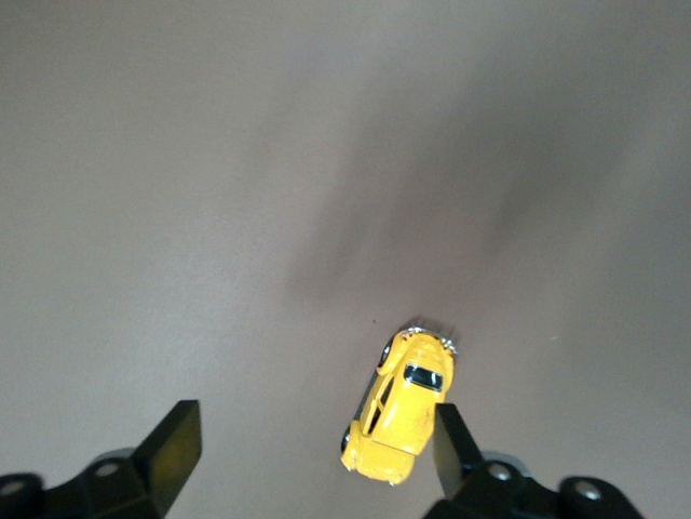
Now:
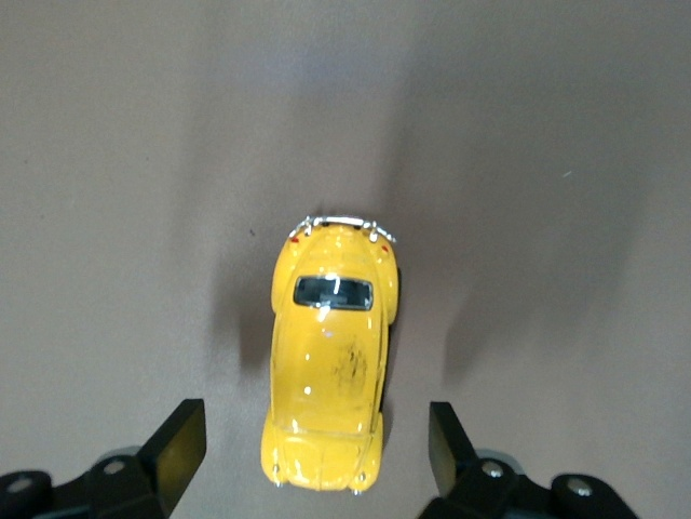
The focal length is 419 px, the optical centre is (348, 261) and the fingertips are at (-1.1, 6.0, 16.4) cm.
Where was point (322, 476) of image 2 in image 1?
[377, 470]
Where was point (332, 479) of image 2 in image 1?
[382, 473]
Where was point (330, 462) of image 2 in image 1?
[386, 464]
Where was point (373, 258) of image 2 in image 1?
[444, 361]
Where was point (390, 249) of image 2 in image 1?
[453, 357]
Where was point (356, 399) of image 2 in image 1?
[421, 436]
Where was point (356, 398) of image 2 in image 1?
[421, 435]
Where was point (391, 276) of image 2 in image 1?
[452, 373]
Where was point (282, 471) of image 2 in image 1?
[355, 463]
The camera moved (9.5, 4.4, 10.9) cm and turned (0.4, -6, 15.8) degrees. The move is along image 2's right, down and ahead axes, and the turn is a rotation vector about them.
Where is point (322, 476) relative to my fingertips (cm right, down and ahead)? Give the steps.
Match in image 1: (377, 470)
Lens distortion: small
Corrected for the turn = (377, 470) rotated by (-0.4, 6, -15.8) degrees = (479, 456)
Disparity in x = 479 - 322 = 157 px
Pixels from centre = 479 - 348 = 131 px
Depth = (focal length * move right - pixels from centre * move ahead) / disparity = (419 * 9.5 - 131 * 10.9) / 157 = (3980.5 - 1427.9) / 157 = 2552.6 / 157 = 16.3 cm
Right of the camera = (x - centre x) * depth / focal length = (322 - 348) * 16.3 / 419 = -1.0 cm
Down from the camera = (y - centre y) * depth / focal length = (476 - 261) * 16.3 / 419 = 8.4 cm
From the fingertips = (right, down, depth) - fingertips = (-1.0, 8.4, 16.3) - (-1.1, 6.0, 16.4) = (0.1, 2.4, -0.1) cm
Would the fingertips close on that exact spot? no
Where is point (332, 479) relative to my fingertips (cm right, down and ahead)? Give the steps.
Match in image 1: (382, 473)
Lens distortion: small
Corrected for the turn = (382, 473) rotated by (-0.4, 6, -15.8) degrees = (485, 457)
Disparity in x = 485 - 332 = 153 px
Pixels from centre = 485 - 348 = 137 px
Depth = (focal length * move right - pixels from centre * move ahead) / disparity = (419 * 9.5 - 137 * 10.9) / 153 = (3980.5 - 1493.3) / 153 = 2487.2 / 153 = 16.3 cm
Right of the camera = (x - centre x) * depth / focal length = (332 - 348) * 16.3 / 419 = -0.6 cm
Down from the camera = (y - centre y) * depth / focal length = (479 - 261) * 16.3 / 419 = 8.5 cm
From the fingertips = (right, down, depth) - fingertips = (-0.6, 8.5, 16.3) - (-1.1, 6.0, 16.4) = (0.5, 2.5, -0.1) cm
Would the fingertips close on that exact spot? no
